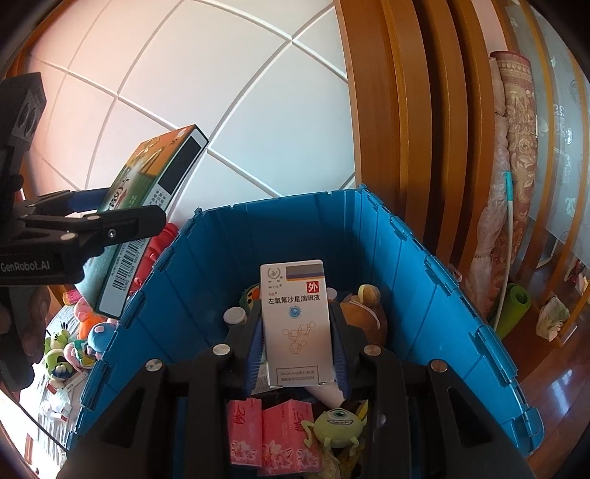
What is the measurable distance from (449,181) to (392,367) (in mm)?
683

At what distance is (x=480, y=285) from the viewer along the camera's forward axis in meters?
0.74

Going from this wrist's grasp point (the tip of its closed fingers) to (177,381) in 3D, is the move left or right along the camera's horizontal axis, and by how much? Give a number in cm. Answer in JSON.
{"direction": "left", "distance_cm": 4.2}

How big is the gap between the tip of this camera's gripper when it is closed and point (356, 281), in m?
0.46

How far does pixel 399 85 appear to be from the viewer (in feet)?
1.39

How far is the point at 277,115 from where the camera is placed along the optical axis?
1.892ft

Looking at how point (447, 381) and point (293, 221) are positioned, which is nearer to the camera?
point (447, 381)

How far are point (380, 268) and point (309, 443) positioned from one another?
1.057 ft

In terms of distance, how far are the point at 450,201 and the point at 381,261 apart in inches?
15.73

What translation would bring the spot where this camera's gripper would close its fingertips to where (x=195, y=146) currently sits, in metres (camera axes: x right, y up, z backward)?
(-0.072, 0.110, -0.010)

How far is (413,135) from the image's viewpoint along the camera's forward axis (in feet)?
1.55

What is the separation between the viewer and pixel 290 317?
0.10 m

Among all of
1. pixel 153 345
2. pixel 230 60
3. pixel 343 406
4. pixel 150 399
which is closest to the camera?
pixel 150 399

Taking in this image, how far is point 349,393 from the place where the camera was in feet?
0.21

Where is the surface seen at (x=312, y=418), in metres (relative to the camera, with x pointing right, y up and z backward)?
(0.026, -0.246, -0.264)

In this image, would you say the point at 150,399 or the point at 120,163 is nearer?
the point at 150,399

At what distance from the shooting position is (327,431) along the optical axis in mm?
226

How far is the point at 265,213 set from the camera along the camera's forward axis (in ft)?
1.75

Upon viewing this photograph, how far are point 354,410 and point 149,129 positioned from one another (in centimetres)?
89.8

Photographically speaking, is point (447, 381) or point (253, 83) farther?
point (253, 83)

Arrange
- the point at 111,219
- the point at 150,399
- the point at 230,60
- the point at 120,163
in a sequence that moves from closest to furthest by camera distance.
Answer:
the point at 150,399, the point at 111,219, the point at 230,60, the point at 120,163

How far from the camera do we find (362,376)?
0.07 m

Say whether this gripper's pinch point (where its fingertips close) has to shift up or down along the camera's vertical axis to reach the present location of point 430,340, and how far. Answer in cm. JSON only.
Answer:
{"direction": "down", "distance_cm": 7.6}

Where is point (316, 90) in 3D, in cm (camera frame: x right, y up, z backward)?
(6.4, 46.3, -54.1)

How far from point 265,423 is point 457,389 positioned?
0.31m

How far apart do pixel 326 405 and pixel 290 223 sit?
405 mm

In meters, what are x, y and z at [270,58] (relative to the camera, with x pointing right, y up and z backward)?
(-0.071, 0.551, -0.478)
